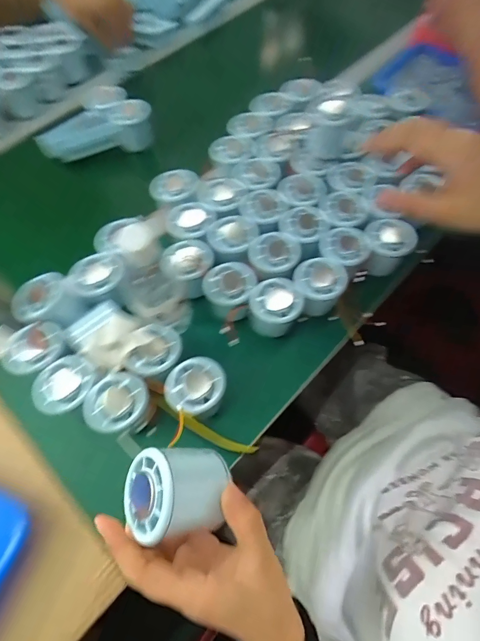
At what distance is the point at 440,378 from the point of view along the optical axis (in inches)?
34.64

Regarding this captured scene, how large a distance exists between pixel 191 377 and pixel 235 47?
0.71 metres

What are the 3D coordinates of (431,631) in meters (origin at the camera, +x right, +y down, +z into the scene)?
(0.125, 0.203, 0.231)

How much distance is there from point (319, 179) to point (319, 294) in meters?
0.18

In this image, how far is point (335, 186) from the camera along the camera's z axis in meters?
0.49

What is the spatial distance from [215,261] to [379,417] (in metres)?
0.33

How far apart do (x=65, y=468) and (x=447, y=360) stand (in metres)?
0.84

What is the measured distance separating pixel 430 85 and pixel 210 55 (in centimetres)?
46.1

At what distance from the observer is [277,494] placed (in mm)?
542

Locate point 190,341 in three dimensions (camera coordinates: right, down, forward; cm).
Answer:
(-6.6, 2.8, 47.5)

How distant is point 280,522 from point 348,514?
116 millimetres

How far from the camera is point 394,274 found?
48.3 cm

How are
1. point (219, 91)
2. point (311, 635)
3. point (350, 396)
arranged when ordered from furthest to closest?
point (219, 91), point (350, 396), point (311, 635)

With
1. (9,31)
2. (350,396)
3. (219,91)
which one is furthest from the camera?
(219,91)

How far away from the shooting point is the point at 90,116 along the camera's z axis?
57.8 cm

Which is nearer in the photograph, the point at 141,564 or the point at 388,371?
the point at 141,564

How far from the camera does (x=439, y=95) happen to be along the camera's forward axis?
671mm

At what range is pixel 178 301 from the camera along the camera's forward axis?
1.284ft

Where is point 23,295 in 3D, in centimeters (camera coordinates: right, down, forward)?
(-24.4, -2.8, 39.8)

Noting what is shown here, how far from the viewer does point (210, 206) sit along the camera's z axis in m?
0.47

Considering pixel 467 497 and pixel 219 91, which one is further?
pixel 219 91

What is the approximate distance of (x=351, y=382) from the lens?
606 millimetres

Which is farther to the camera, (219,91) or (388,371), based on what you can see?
(219,91)
